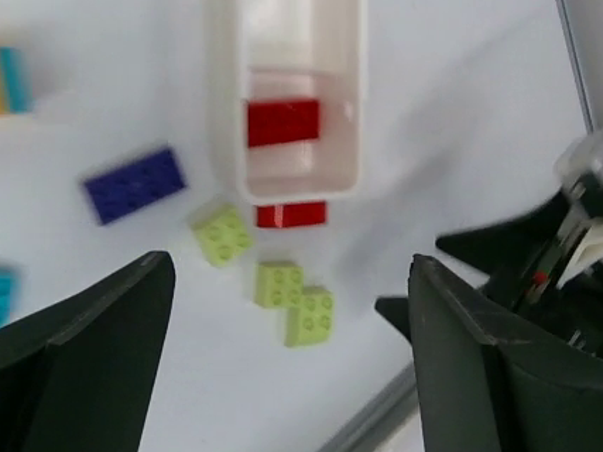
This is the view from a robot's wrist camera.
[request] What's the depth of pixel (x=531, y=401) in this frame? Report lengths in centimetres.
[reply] The camera is 6.2 centimetres from pixel (x=531, y=401).
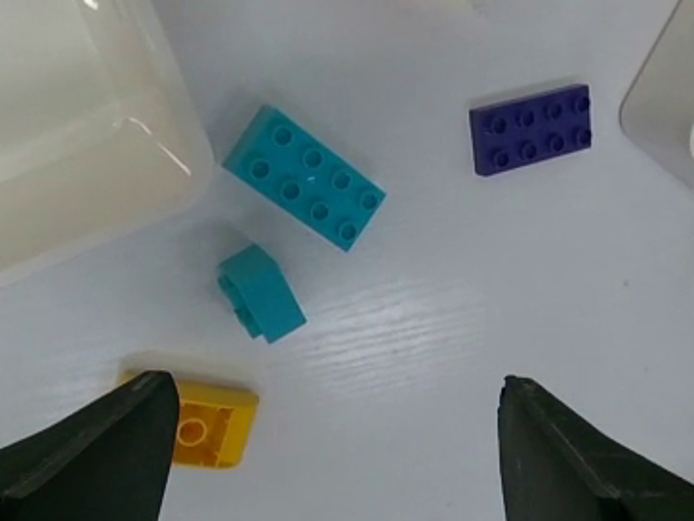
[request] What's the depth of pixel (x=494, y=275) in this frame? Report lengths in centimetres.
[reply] The camera is 39.0 centimetres from pixel (x=494, y=275).
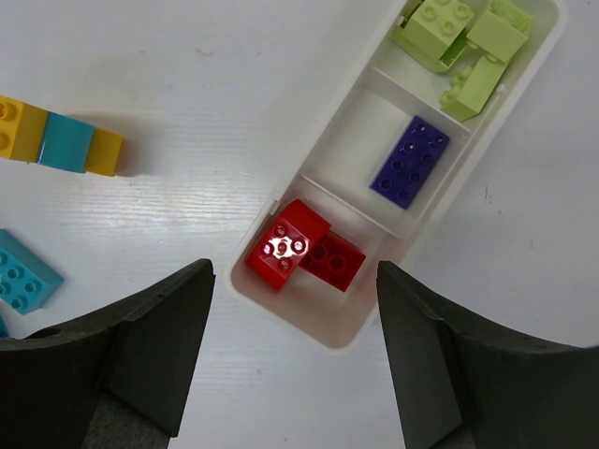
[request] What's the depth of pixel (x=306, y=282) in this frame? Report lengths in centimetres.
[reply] The camera is 29.2 centimetres from pixel (x=306, y=282).
